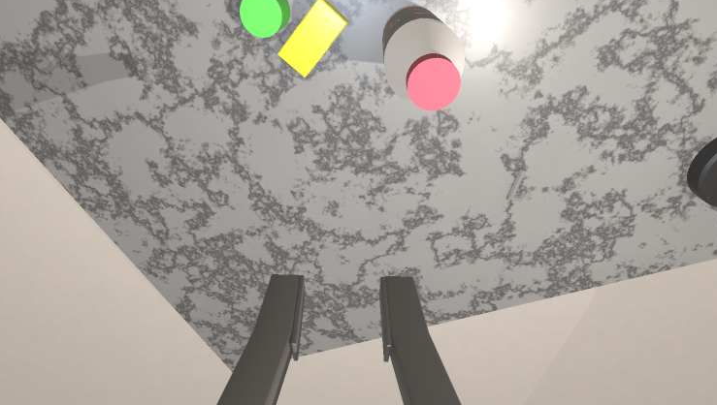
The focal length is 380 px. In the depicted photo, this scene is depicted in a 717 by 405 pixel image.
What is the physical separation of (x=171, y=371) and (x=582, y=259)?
2.317 meters

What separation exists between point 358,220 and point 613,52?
0.315 metres

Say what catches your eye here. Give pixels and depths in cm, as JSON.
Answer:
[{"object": "block", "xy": [312, 36], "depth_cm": 35.4}, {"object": "bottle", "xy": [428, 71], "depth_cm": 21.5}, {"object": "hex key", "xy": [516, 186], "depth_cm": 44.2}, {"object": "cylinder", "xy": [265, 12], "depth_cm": 32.6}]

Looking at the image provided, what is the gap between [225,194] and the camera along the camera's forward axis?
0.472 meters

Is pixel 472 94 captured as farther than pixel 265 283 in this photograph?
No

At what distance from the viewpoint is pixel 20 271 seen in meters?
1.799

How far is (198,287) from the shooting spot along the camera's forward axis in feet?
1.834

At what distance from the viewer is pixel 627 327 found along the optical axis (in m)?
1.810

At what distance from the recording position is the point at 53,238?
5.515ft

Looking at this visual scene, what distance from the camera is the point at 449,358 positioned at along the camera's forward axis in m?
1.986

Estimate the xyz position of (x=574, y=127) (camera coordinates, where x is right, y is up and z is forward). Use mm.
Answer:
(228, 79, 409)

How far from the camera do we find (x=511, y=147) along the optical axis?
42.4 cm

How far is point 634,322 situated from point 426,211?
184.2 cm

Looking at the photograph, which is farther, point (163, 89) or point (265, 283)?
point (265, 283)

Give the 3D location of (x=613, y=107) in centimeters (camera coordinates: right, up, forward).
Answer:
(26.0, 9.7, 39.6)

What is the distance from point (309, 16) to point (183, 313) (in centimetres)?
47.7

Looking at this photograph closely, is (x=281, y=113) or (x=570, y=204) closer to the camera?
(x=281, y=113)

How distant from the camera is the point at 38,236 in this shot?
167.9 cm
